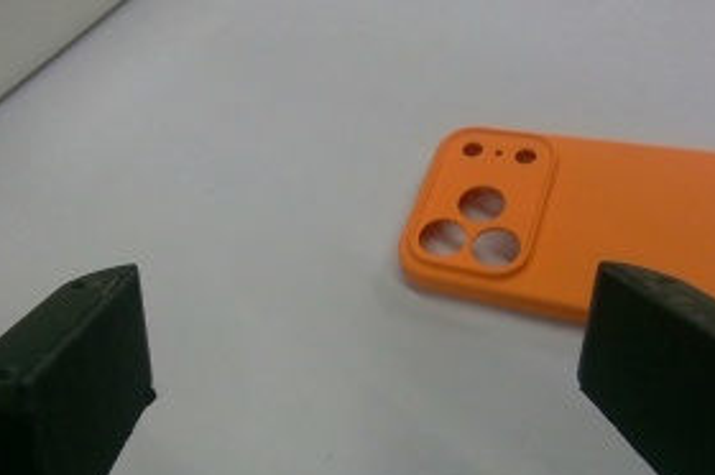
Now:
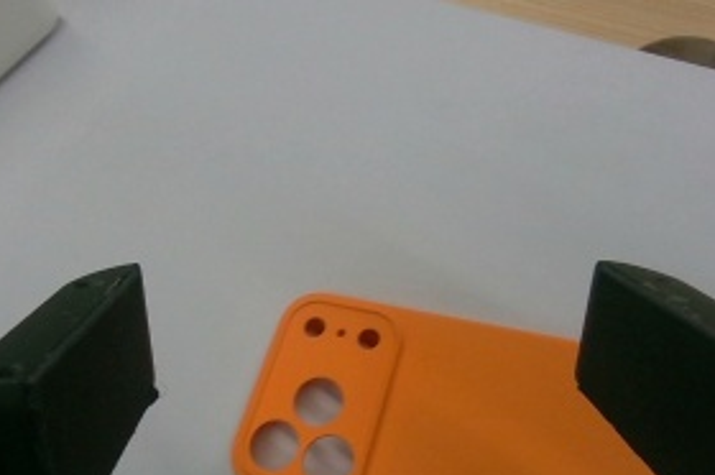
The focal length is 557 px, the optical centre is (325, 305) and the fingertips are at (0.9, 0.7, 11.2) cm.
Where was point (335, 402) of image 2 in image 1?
[498, 203]
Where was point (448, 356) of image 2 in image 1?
[603, 168]
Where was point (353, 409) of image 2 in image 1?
[515, 209]
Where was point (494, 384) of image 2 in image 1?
[651, 188]
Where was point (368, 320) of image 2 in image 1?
[524, 142]
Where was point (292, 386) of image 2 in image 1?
[455, 193]
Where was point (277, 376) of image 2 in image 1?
[440, 186]
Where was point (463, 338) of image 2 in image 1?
[617, 155]
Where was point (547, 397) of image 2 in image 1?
[706, 196]
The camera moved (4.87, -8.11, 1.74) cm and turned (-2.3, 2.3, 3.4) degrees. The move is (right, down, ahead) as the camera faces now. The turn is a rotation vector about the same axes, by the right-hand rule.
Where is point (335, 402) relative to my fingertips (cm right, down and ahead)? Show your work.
Match in image 1: (498, 203)
Lens distortion: small
With the camera's turn undone = (498, 203) rotated by (2.3, -2.3, -3.4) degrees = (468, 172)
Disparity in y = 172 - 402 = -230 px
Pixels from centre = 172 - 305 = -133 px
Depth = (focal length × move down - pixels from centre × move ahead) / disparity = (557 × (-8.11) - (-133) × 1.74) / (-230) = (-4517.27 - (-231.42)) / (-230) = -4285.85 / (-230) = 18.6 cm
Right of the camera = (x - centre x) × depth / focal length = (335 - 325) × 18.6 / 557 = 0.3 cm
Down from the camera = (y - centre y) × depth / focal length = (402 - 305) × 18.6 / 557 = 3.2 cm
From the fingertips = (right, down, depth) - fingertips = (0.3, 3.2, 18.6) - (0.9, 0.7, 11.2) = (-0.6, 2.5, 7.4) cm
Between the fingers? no
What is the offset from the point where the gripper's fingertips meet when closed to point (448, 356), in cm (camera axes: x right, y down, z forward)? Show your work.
Match in image 1: (603, 168)
Lens distortion: small
With the camera's turn undone = (603, 168) rotated by (2.3, -2.3, -3.4) degrees = (569, 131)
Disparity in y = 131 - 356 = -225 px
Pixels from centre = 131 - 305 = -174 px
Depth = (focal length × move down - pixels from centre × move ahead) / disparity = (557 × (-8.11) - (-174) × 1.74) / (-225) = (-4517.27 - (-302.76)) / (-225) = -4214.51 / (-225) = 18.7 cm
Right of the camera = (x - centre x) × depth / focal length = (448 - 325) × 18.7 / 557 = 4.1 cm
Down from the camera = (y - centre y) × depth / focal length = (356 - 305) × 18.7 / 557 = 1.7 cm
From the fingertips = (right, down, depth) - fingertips = (4.1, 1.7, 18.7) - (0.9, 0.7, 11.2) = (3.2, 1.0, 7.5) cm
Between the fingers? no
